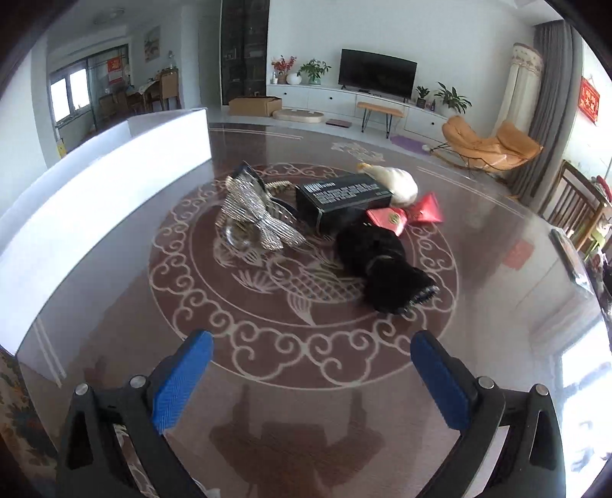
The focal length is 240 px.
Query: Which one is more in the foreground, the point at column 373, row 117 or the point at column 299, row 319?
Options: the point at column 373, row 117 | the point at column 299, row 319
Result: the point at column 299, row 319
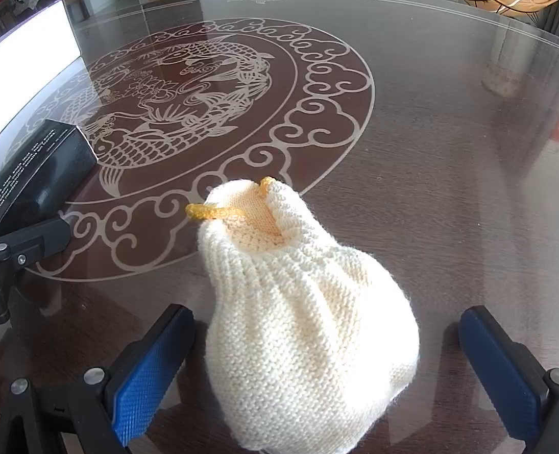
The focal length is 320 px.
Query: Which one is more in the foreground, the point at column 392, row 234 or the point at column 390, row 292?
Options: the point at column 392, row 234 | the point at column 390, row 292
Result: the point at column 390, row 292
